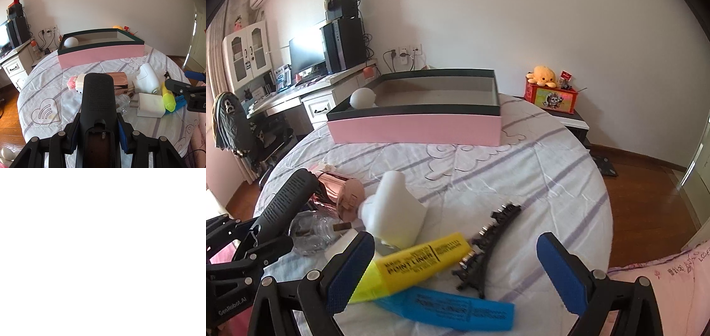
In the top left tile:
[request] Please compute the straight-line distance between the pink-and-white block @ (76, 83) and the white plug adapter @ (151, 106). Measure in mm.
[reply] about 142 millimetres
[request] Looking at this photo, what's the depth of the black remote control @ (98, 97) in mm?
[reply] about 115 millimetres
[request] Checking: how far is the pink-and-white block @ (76, 83) from my camera right now in mm?
[reply] about 181 millimetres
[request] Give me the depth of point (154, 138). Measure in mm.
[reply] about 67 millimetres
[request] How far does the white plug adapter @ (151, 106) lie from the point of view of this shot in mm?
[reply] about 139 millimetres
[request] What depth would a depth sensor at the camera report for point (72, 57) in mm?
[reply] about 252 millimetres
